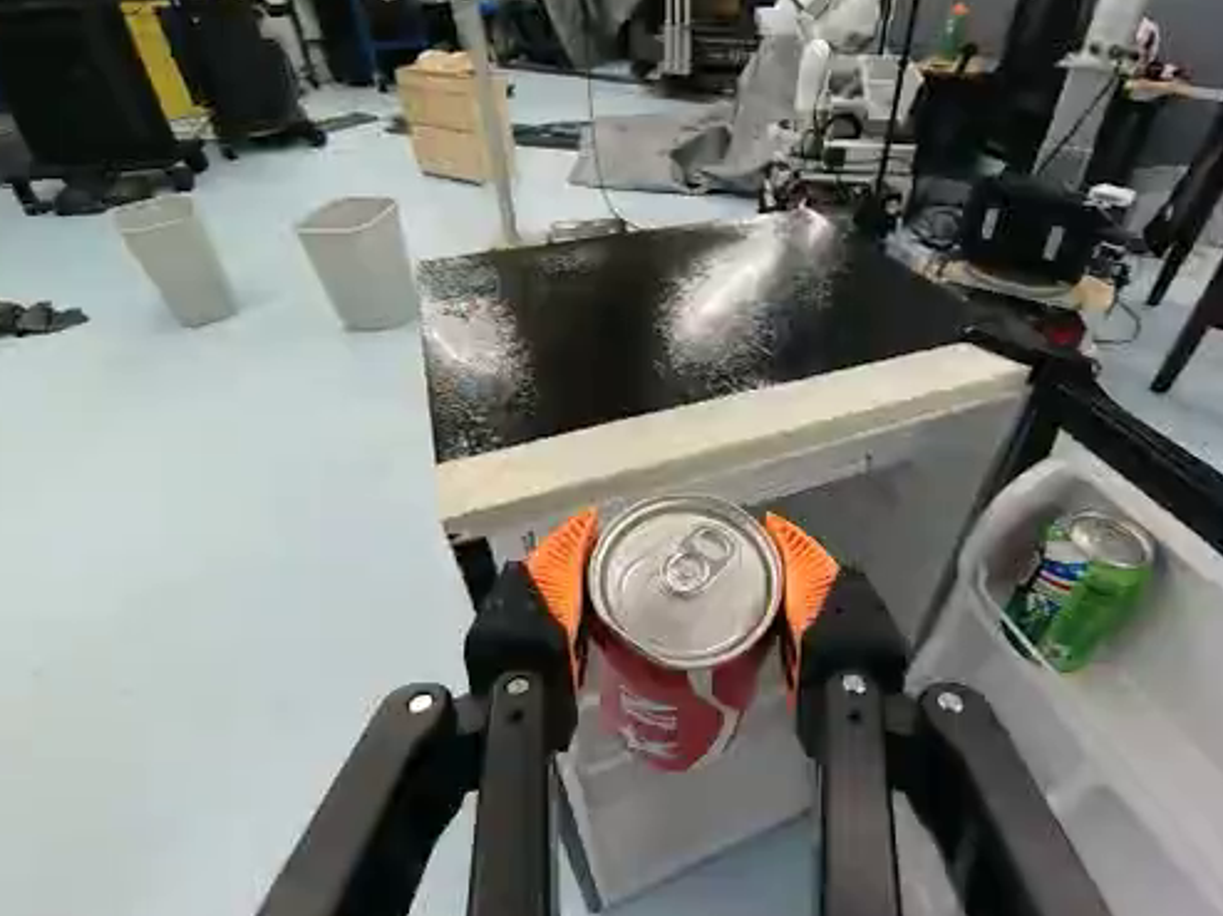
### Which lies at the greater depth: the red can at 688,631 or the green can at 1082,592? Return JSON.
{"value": "green can"}

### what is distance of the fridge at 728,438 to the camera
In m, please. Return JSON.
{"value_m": 0.388}

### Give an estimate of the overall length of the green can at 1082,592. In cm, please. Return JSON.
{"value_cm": 12.2}

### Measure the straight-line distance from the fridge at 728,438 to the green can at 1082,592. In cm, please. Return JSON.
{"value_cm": 25.4}

